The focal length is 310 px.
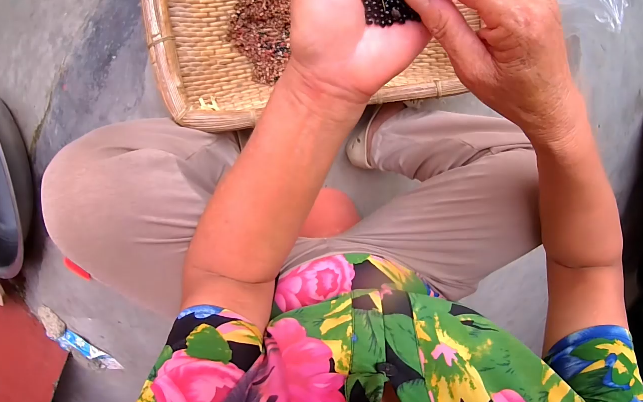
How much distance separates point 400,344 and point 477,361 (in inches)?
2.45

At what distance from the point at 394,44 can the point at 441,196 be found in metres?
0.225

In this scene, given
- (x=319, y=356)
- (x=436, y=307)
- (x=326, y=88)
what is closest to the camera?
(x=326, y=88)

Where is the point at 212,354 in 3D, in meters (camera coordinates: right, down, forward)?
(-0.074, 0.102, 0.179)

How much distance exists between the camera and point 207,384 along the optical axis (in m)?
0.158

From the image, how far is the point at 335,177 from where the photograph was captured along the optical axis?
0.639m

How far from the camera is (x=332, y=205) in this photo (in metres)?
0.589

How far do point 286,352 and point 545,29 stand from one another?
234 mm

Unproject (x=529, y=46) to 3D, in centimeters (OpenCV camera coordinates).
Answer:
(8.7, -6.5, 9.7)

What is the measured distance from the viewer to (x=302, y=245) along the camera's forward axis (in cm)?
40.1

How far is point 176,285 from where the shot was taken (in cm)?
25.3

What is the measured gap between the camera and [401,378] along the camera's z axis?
0.582 ft

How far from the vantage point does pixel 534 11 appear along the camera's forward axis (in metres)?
0.088

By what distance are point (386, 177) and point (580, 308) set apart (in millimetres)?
491

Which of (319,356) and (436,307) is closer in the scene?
(319,356)

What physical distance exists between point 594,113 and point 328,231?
0.954 metres

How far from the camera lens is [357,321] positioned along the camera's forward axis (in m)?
0.227

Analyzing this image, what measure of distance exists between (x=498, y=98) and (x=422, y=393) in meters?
0.185

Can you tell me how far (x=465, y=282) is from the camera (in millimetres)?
355

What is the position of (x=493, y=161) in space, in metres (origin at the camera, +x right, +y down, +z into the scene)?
(0.180, -0.039, 0.288)

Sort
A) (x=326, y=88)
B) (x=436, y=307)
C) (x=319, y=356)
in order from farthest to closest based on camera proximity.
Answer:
(x=436, y=307) > (x=319, y=356) > (x=326, y=88)

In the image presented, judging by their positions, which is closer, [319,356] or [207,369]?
[207,369]
